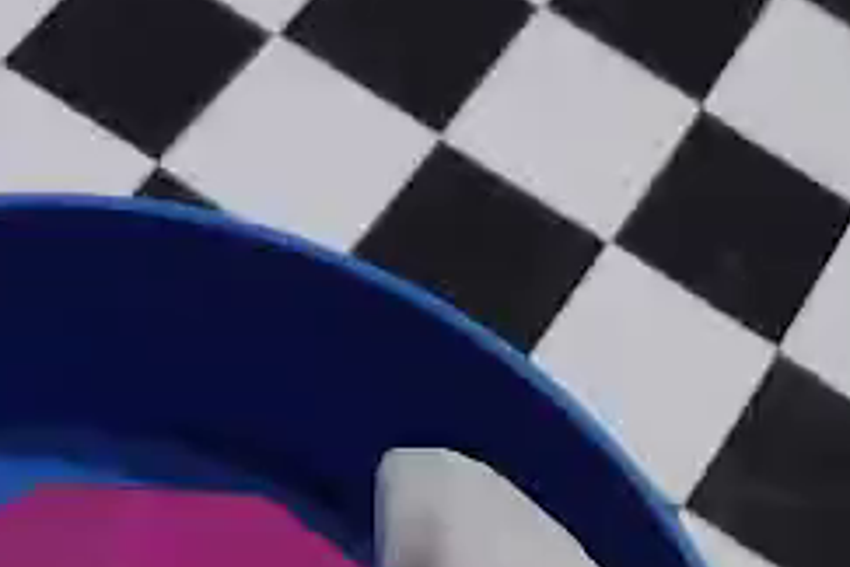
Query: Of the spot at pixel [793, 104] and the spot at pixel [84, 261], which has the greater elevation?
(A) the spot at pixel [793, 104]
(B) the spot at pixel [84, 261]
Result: (B)
